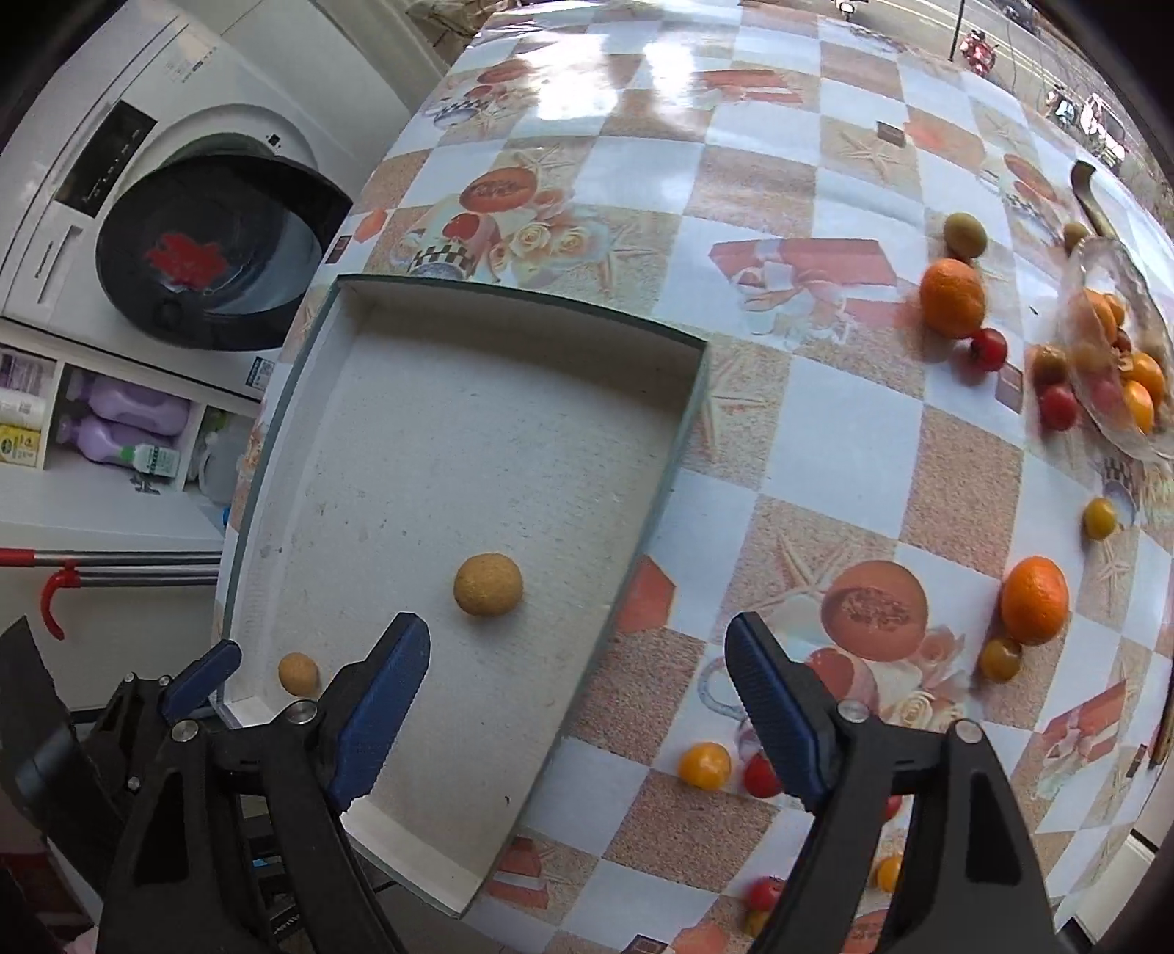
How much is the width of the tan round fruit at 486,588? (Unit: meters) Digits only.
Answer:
0.028
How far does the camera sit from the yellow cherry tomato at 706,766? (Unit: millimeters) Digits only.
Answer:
151
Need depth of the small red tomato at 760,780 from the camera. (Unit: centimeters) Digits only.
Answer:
14.3
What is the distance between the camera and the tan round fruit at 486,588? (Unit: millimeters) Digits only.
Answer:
173
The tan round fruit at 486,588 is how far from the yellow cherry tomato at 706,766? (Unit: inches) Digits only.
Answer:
4.5
